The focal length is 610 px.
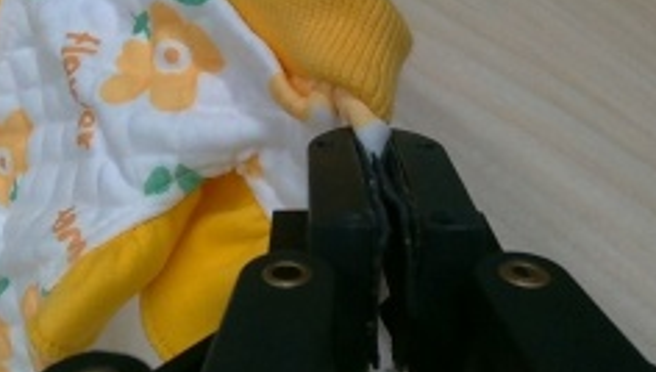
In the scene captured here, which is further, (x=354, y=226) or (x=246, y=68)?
(x=246, y=68)

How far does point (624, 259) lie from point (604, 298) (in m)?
0.01

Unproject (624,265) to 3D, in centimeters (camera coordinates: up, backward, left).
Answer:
(-2.3, -17.7, -8.5)

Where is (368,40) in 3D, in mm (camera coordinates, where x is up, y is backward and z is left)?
(22, -90, -6)

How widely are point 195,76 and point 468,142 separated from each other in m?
0.11

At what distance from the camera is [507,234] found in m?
0.18

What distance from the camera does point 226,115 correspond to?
0.351 ft

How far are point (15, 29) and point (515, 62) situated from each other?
0.16m

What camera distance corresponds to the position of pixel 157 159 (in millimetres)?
113

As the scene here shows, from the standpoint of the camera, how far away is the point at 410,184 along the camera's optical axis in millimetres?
84

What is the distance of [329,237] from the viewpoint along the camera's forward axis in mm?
76

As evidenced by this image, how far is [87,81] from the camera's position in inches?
4.95

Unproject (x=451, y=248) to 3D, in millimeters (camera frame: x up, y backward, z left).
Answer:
(-8, -76, -15)

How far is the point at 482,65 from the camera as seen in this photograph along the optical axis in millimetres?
207

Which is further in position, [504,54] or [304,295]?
[504,54]

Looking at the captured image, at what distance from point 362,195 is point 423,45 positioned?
0.14 m

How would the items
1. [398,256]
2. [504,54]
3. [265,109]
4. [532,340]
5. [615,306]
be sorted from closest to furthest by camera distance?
[532,340], [398,256], [265,109], [615,306], [504,54]

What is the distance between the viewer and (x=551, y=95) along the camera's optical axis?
0.20 m

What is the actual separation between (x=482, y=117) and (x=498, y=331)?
0.14 metres

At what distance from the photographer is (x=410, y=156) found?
0.09 meters

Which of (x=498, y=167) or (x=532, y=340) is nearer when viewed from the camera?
(x=532, y=340)

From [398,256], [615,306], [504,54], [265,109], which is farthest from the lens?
[504,54]

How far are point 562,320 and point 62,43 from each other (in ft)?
0.39
